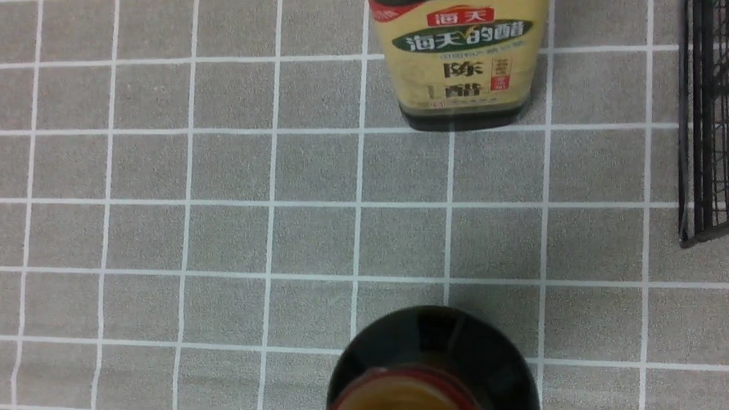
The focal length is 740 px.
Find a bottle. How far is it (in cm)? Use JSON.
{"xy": [461, 47], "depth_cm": 27.9}
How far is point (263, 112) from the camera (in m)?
0.413
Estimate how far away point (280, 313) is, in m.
0.402
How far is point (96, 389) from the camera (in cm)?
41.7
